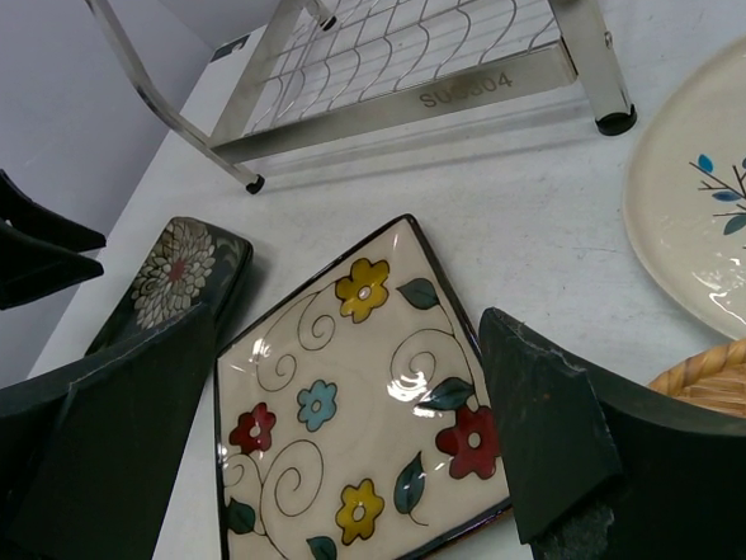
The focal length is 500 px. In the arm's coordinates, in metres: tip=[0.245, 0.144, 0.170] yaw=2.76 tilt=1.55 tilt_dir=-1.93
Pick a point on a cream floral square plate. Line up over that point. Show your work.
Cream floral square plate: pixel (359, 446)
Where the gripper would land: (532, 444)
Gap right in the picture ≈ -0.108 m
Gap up in the picture ≈ 0.018 m
Picture right, in the arm's axes = (cos(yaw), sin(yaw)) = (cos(2.76), sin(2.76)) = (-0.928, 0.372)
Picture up, in the arm's axes = (-sin(yaw), cos(yaw)) = (-0.372, -0.928)
Move = gap right × picture right + gap up × picture up = -0.108 × (-0.928, 0.372) + 0.018 × (-0.372, -0.928) = (0.094, -0.057) m
New position = tip + move = (0.245, 0.144) + (0.094, -0.057) = (0.339, 0.087) m
Length of the move = √(0.094² + (-0.057)²) = 0.110 m
Lined up before moving (within 0.02 m)? 0.110 ≥ 0.02, so no
